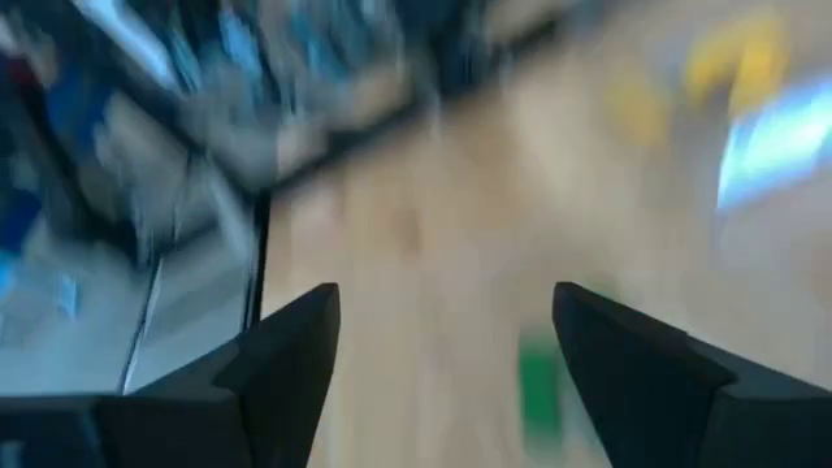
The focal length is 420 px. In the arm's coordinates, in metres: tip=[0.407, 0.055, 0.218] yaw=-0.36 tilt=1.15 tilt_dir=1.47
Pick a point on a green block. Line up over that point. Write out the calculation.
Green block: at (540, 380)
Where the gripper would land: below the picture
Offset right in the picture ≈ -0.033 m
Offset up in the picture ≈ 0.063 m
Picture right, in the arm's axes = (cos(yaw), sin(yaw)) = (cos(-0.36), sin(-0.36)) = (0.936, -0.352)
Picture up, in the arm's axes = (-sin(yaw), cos(yaw)) = (0.352, 0.936)
Move = offset right * picture right + offset up * picture up = -0.033 * (0.936, -0.352) + 0.063 * (0.352, 0.936) = (-0.009, 0.071) m
Goal = tip + move = (0.407, 0.055) + (-0.009, 0.071) = (0.398, 0.126) m
Length of the move = sqrt((-0.009)^2 + 0.071^2) = 0.072 m
Lined up to begin with (within 0.02 m)? 0.072 >= 0.02, so no
